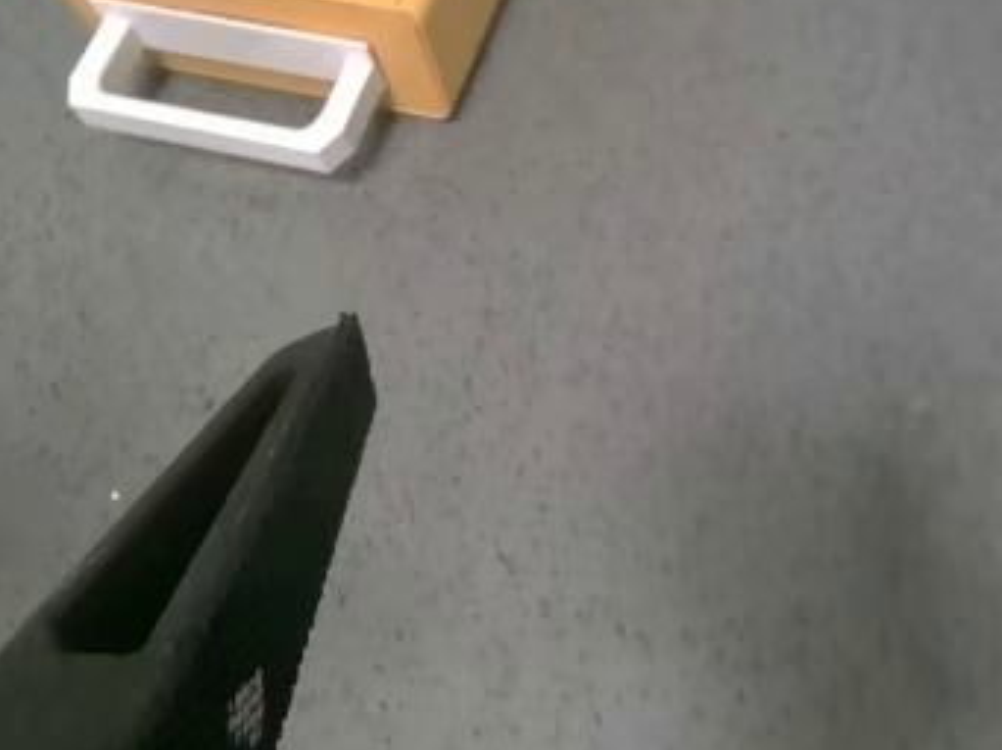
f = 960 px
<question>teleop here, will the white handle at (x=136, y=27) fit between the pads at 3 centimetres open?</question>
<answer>no</answer>
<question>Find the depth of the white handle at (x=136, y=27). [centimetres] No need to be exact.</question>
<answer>48</answer>
